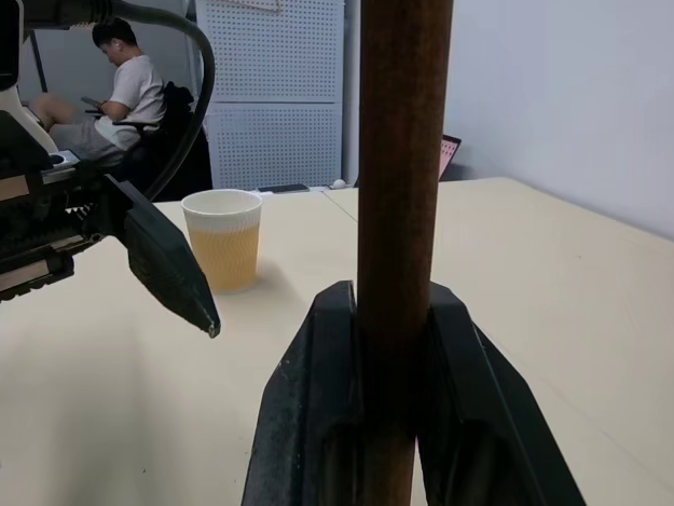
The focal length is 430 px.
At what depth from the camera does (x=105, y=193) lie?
0.157 m

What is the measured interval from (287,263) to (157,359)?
0.605ft

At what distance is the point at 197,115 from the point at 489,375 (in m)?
0.221

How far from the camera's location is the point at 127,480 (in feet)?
0.741

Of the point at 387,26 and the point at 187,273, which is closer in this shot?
the point at 387,26

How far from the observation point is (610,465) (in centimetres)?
24.5

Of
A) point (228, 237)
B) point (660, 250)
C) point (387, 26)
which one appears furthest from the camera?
point (660, 250)

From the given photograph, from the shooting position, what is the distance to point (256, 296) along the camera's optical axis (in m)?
0.403

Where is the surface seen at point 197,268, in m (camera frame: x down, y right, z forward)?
(0.005, -0.045, 0.136)

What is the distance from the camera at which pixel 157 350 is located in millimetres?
325

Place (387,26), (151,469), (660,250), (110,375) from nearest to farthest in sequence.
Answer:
(387,26) < (151,469) < (110,375) < (660,250)

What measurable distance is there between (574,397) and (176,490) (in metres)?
0.261

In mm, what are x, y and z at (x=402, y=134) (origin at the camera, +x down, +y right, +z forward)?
(-18, 10, 64)

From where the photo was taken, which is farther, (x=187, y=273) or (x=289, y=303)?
(x=289, y=303)

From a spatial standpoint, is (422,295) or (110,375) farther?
(110,375)

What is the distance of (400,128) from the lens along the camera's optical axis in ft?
0.210

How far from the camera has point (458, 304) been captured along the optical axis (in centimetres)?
7.8

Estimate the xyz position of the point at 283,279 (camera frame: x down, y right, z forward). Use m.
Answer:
(0.028, -0.055, 0.434)

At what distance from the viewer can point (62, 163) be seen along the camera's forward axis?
6.01 inches

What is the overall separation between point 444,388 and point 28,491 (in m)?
0.257

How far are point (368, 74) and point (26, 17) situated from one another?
0.454ft

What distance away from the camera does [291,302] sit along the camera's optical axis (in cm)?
39.5

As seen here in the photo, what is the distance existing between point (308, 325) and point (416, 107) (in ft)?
0.131
